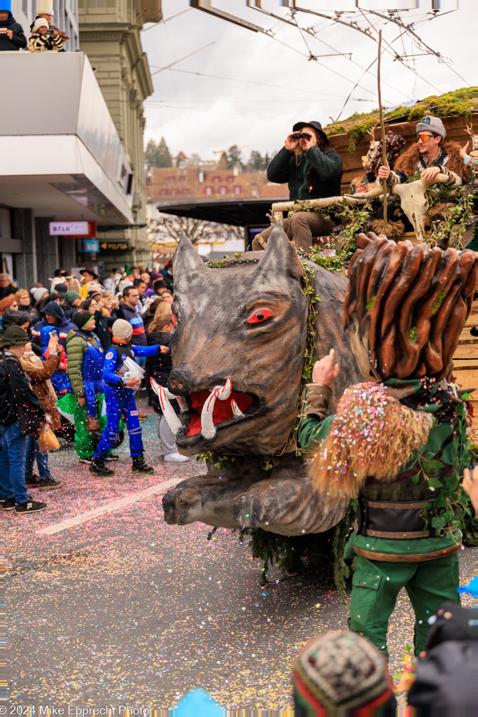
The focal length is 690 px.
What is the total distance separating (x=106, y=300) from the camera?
12.4m

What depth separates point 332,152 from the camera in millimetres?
5602

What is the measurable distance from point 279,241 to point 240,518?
1.58 m

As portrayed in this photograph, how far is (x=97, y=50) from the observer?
109 feet

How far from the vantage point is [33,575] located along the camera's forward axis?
5.23m

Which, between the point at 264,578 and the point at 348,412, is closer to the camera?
the point at 348,412

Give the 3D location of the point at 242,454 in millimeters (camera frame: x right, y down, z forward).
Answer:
(21, 566, 4090)

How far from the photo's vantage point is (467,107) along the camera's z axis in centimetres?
543

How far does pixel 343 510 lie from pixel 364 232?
2234 millimetres

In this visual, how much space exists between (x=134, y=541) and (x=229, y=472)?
2.04m

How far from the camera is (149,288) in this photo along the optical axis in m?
17.8

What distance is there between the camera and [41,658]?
13.0 ft

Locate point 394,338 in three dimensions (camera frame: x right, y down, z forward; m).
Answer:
(0.60, -0.08, 2.69)

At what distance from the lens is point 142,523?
6.36 metres

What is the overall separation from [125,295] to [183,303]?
22.2 ft

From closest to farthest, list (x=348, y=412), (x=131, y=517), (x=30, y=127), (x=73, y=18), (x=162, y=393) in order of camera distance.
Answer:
(x=348, y=412) → (x=162, y=393) → (x=131, y=517) → (x=30, y=127) → (x=73, y=18)

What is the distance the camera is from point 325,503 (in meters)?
3.89

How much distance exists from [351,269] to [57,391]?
7.25m

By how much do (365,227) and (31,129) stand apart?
34.8 ft

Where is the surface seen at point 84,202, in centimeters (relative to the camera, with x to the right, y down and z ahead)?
(-446, -451, 2005)

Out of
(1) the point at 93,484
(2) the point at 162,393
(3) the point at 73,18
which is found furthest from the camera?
(3) the point at 73,18

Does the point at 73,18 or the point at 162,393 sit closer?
the point at 162,393
